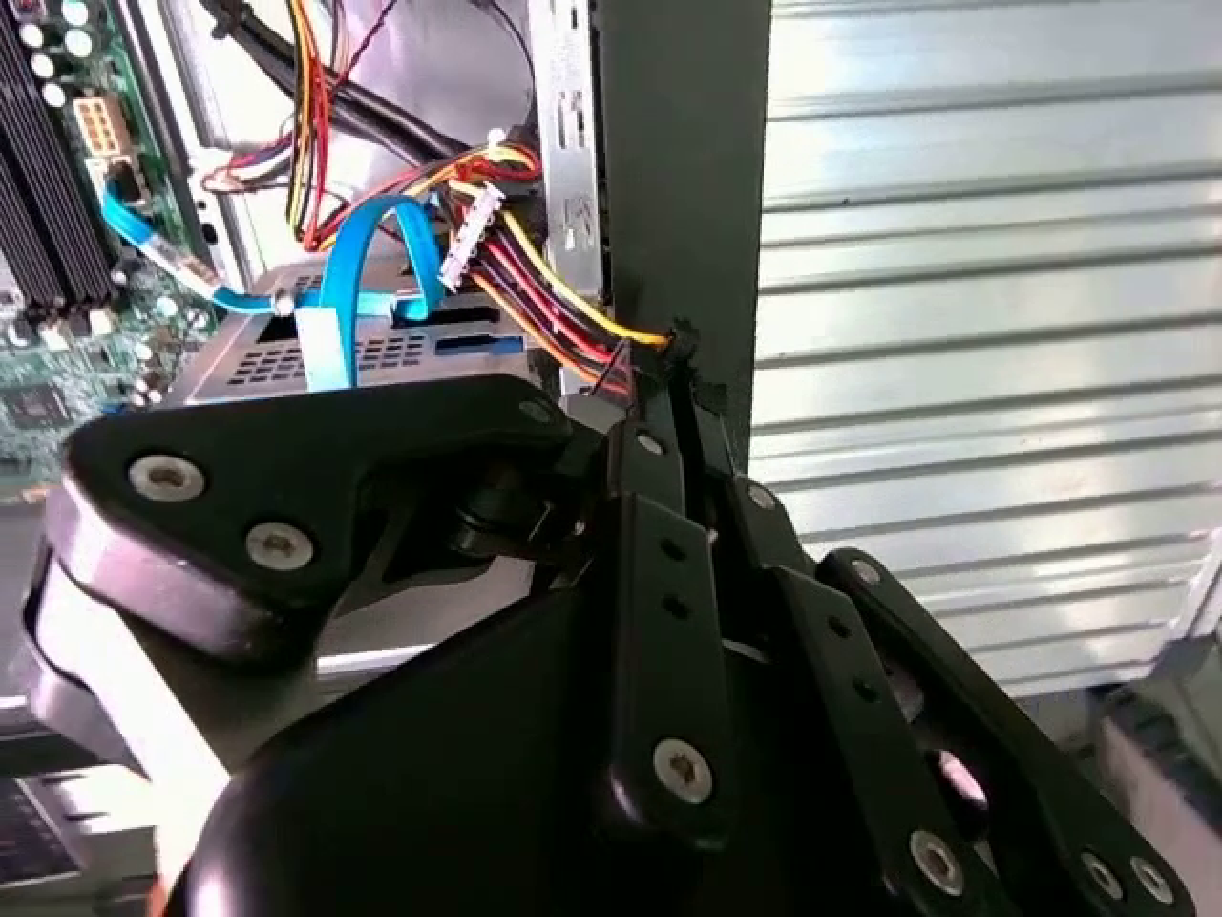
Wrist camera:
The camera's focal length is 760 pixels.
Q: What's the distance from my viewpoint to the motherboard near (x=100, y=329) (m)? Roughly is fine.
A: Around 0.30 m
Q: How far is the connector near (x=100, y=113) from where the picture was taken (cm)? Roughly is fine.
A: Around 27 cm
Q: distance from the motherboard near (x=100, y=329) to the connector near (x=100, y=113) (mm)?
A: Around 80 mm
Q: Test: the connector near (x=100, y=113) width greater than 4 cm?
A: No
